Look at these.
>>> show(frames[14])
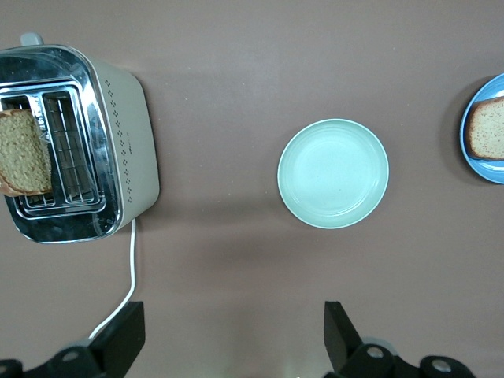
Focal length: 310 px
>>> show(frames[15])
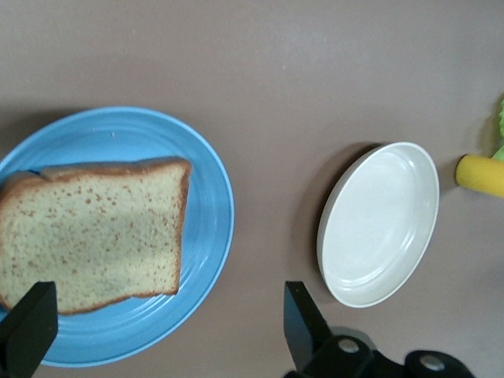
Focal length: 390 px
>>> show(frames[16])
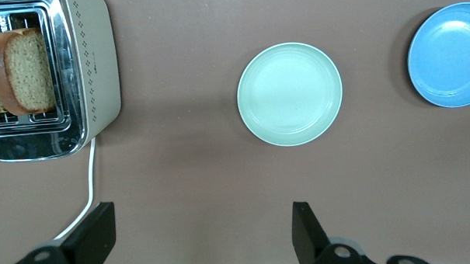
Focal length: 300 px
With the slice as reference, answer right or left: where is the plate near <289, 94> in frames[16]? right
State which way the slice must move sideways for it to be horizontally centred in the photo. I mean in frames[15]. right
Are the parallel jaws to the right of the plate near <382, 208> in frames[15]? No
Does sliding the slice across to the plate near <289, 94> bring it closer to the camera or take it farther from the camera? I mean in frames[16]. farther
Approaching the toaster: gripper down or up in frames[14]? up
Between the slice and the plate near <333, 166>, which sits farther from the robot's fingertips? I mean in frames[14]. plate
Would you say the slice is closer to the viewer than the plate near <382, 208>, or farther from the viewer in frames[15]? closer
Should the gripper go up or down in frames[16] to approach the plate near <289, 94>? up
